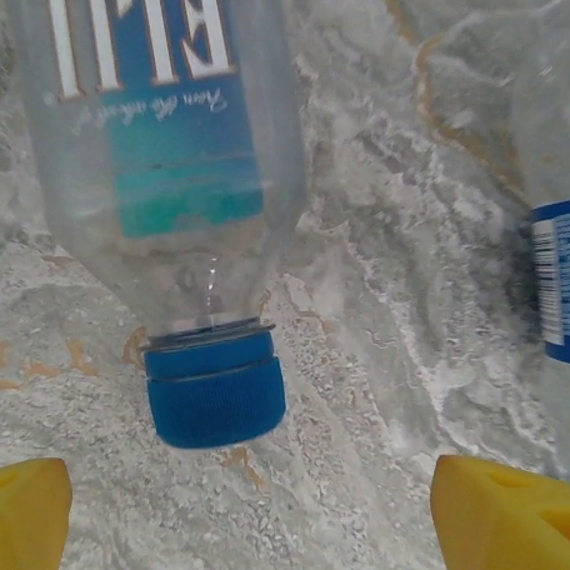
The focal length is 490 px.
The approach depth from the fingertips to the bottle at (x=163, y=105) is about 2.9 centimeters.
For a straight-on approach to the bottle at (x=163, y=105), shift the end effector 1.6 centimeters to the left and 6.5 centimeters up.
